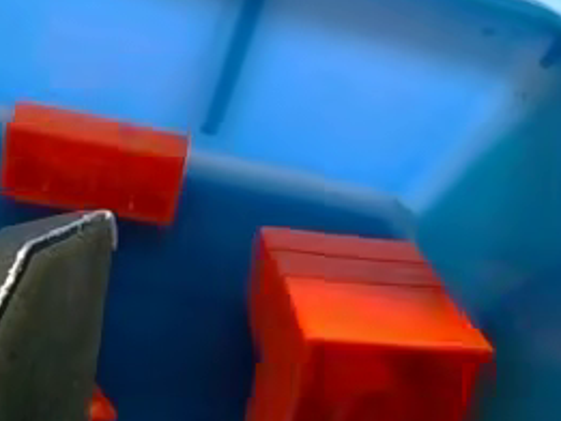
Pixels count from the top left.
The depth of the orange brick at [355, 355] is 0.132 meters.
The actual distance between the spot at [439, 349] and the spot at [508, 52] is close to 0.056 meters.
In camera coordinates, the spot at [243, 119] has a depth of 0.170 meters.
In camera coordinates, the spot at [46, 230] has a depth of 0.085 meters.
By my estimate, the spot at [480, 117] is 0.163 meters from the camera.
Relative to the spot at [1, 273], the spot at [439, 349] is further back by 0.062 meters.
The camera sees the spot at [508, 52] at a depth of 0.151 meters.
